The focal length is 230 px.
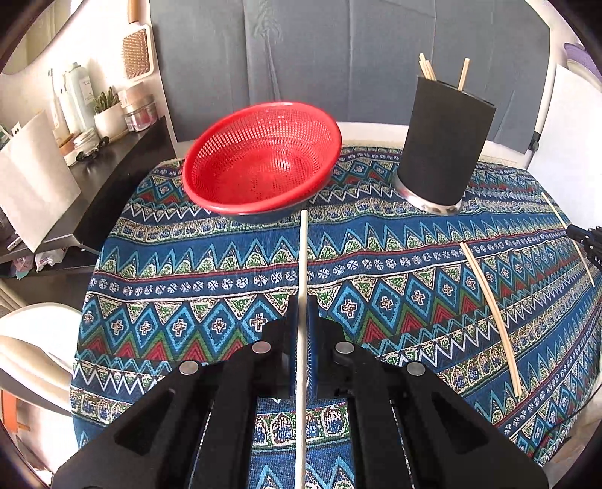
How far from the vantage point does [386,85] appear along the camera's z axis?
394 millimetres

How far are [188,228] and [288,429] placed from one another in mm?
229

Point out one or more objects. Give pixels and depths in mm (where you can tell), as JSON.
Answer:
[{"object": "counter", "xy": [225, 263], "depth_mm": 218}, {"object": "chopstick", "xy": [301, 263]}, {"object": "black holder", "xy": [444, 150], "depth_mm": 214}]

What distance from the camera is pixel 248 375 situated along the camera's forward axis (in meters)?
0.064

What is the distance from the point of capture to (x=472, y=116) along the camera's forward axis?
0.553ft

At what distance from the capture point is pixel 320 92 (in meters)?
0.404

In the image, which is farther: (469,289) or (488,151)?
(488,151)

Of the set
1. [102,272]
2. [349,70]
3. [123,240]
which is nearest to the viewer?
[102,272]

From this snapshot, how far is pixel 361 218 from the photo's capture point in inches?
10.00

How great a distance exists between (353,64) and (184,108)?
361mm

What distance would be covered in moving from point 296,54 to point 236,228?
36.4 cm

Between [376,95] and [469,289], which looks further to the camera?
[376,95]

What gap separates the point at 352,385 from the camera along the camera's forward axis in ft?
0.197

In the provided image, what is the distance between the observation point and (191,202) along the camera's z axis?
0.280 meters

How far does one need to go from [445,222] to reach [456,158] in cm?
8.6

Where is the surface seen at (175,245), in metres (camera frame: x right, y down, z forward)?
(-0.139, 0.000, 0.233)

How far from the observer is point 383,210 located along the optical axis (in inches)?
10.55

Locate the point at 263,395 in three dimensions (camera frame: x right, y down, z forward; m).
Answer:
(-0.012, 0.050, 0.065)
